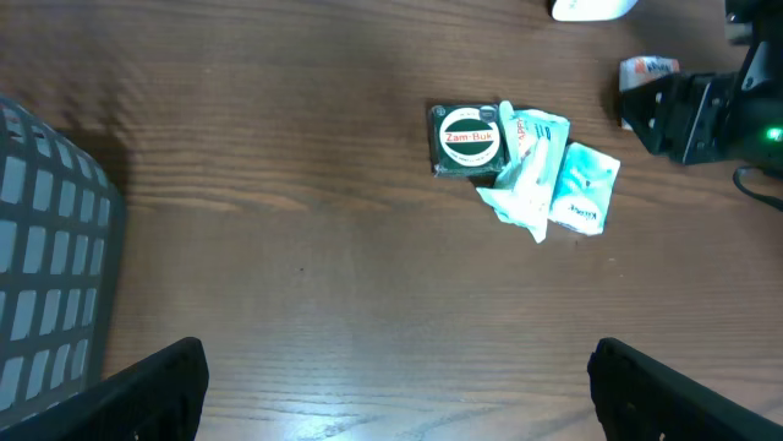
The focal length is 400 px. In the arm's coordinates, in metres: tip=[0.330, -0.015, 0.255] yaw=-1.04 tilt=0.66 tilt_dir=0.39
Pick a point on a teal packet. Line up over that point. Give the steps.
Teal packet: at (589, 173)
Spot straight below the gripper: (359, 316)
Offset right in the image ≈ 0.205 m
Offset up in the image ≈ 0.130 m
Image right, in the arm's axes = (cos(yaw), sin(yaw)) = (cos(-1.04), sin(-1.04)) = (0.506, -0.862)
Image up, in the arm's axes = (-sin(yaw), cos(yaw)) = (0.862, 0.506)
Move = offset right × image right + offset up × image up = 0.205 × (0.506, -0.862) + 0.130 × (0.862, 0.506) = (0.216, -0.111) m
New position = tip + move = (0.330, -0.015) + (0.216, -0.111) = (0.546, -0.126) m
Distance to move = √(0.216² + (-0.111)²) = 0.243 m
Lined up to begin with (within 0.02 m)? 0.243 ≥ 0.02, so no
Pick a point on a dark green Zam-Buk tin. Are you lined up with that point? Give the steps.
Dark green Zam-Buk tin: at (469, 146)
Spot straight below the gripper: (359, 316)
Offset right in the image ≈ 0.094 m
Offset up in the image ≈ 0.152 m
Image right, in the arm's axes = (cos(yaw), sin(yaw)) = (cos(-1.04), sin(-1.04)) = (0.506, -0.862)
Image up, in the arm's axes = (-sin(yaw), cos(yaw)) = (0.862, 0.506)
Move = offset right × image right + offset up × image up = 0.094 × (0.506, -0.862) + 0.152 × (0.862, 0.506) = (0.179, -0.004) m
New position = tip + move = (0.330, -0.015) + (0.179, -0.004) = (0.509, -0.019) m
Distance to move = √(0.179² + (-0.004)²) = 0.179 m
Lined up (within 0.02 m)? 0.179 ≥ 0.02, so no
